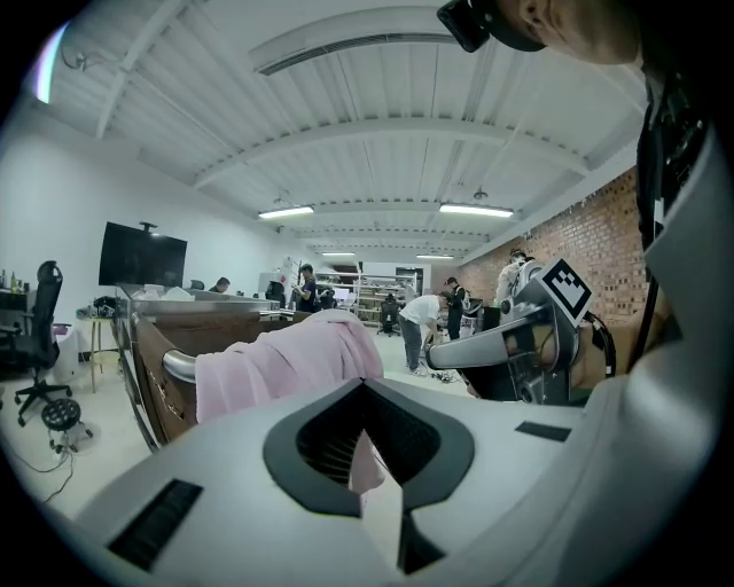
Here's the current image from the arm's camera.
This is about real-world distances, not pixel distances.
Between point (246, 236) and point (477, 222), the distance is 5.29 meters.
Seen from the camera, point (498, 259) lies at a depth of 3.48 meters.
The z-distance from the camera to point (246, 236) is 3.38 meters.
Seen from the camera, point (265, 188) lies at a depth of 2.63 meters.
